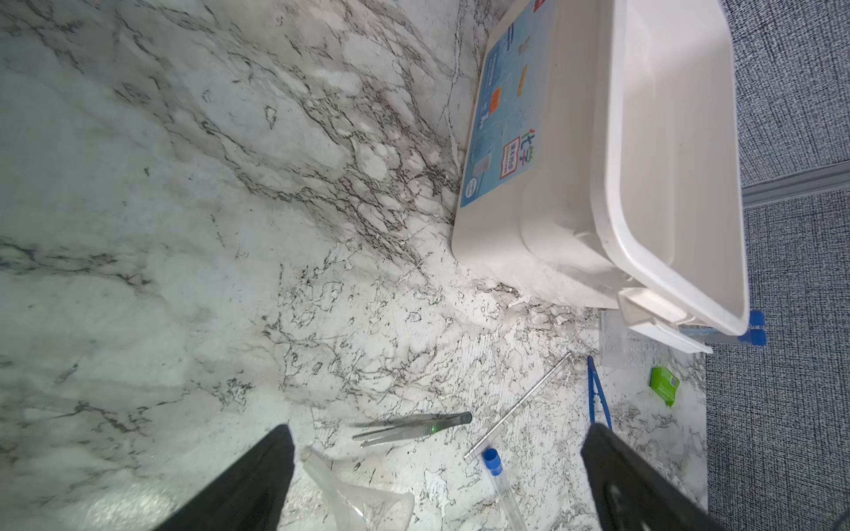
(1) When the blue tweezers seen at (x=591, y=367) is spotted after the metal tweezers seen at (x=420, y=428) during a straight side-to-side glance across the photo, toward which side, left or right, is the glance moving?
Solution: right
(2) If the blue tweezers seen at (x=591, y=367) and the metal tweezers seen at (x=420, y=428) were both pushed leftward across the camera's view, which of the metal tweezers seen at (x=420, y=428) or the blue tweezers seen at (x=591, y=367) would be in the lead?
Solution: the metal tweezers
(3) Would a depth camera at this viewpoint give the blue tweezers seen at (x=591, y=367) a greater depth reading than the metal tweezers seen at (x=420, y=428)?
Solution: yes
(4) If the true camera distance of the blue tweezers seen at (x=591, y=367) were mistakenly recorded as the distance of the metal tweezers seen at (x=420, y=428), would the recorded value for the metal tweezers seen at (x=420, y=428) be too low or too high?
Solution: too high
